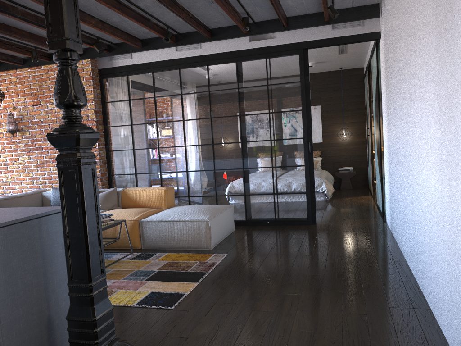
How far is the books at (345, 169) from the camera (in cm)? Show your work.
Opposite edges: (338, 169), (352, 169)
Physical size ~ 33.5 cm
Size in pixels = 352 - 338 = 14 px
Focal length ~ 400 px
Depth = focal length * physical size / size in pixels = 400 * 33.5 / 14 = 957.1 cm
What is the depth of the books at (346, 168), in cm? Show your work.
Opposite edges: (338, 168), (352, 168)
Physical size ~ 32.6 cm
Size in pixels = 352 - 338 = 14 px
Depth = focal length * physical size / size in pixels = 400 * 32.6 / 14 = 931.4 cm
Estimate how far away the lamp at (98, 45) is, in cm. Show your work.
Opposite edges: (96, 39), (103, 52)
Physical size ~ 19.6 cm
Size in pixels = sqrt((103 - 96)**2 + (52 - 39)**2) = 15 px
Depth = focal length * physical size / size in pixels = 400 * 19.6 / 15 = 522.7 cm
